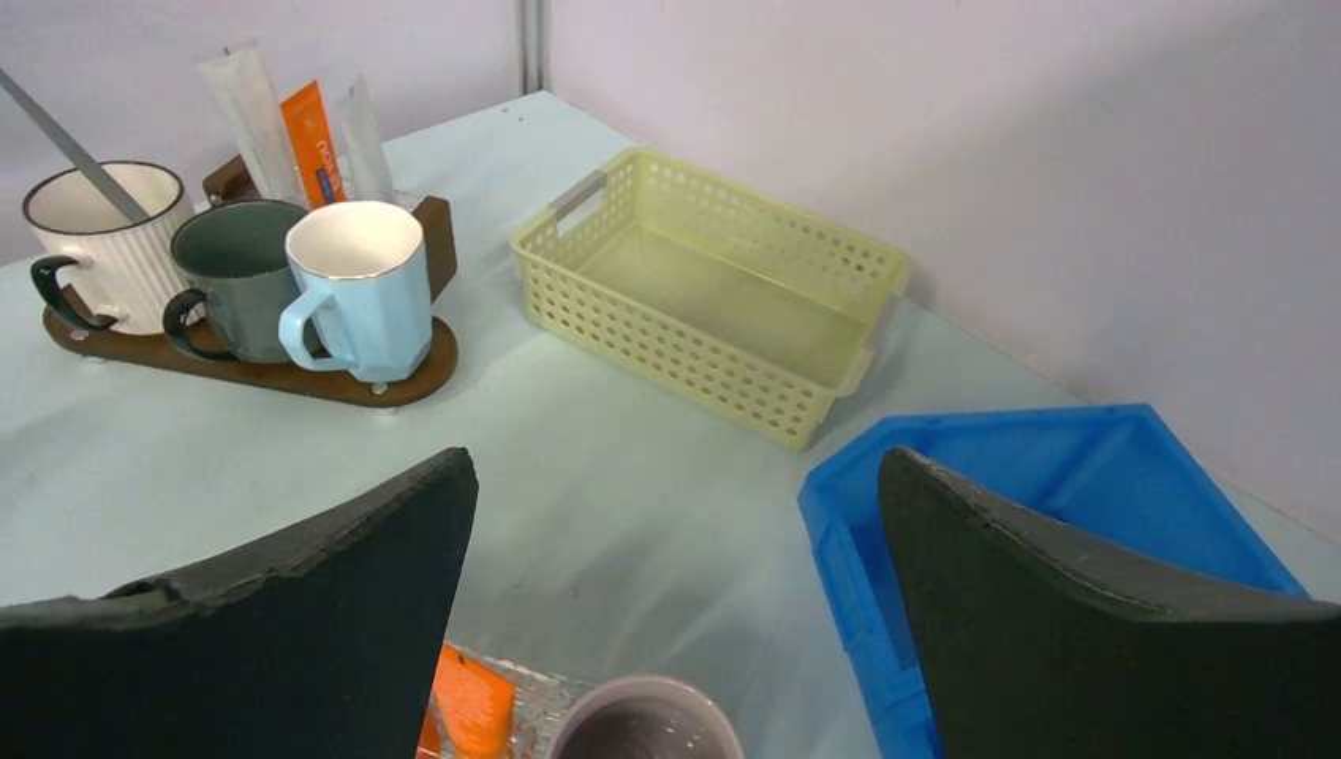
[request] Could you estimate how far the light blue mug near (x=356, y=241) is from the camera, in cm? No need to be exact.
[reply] 46 cm
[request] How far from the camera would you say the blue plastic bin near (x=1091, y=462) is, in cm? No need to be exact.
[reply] 49 cm
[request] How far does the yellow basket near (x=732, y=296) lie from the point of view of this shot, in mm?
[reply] 654 mm
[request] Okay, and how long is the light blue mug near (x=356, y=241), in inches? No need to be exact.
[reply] 5 in
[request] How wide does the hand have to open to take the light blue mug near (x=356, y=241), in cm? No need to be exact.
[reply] 8 cm
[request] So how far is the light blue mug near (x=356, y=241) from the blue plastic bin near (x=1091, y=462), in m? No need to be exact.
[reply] 0.55 m
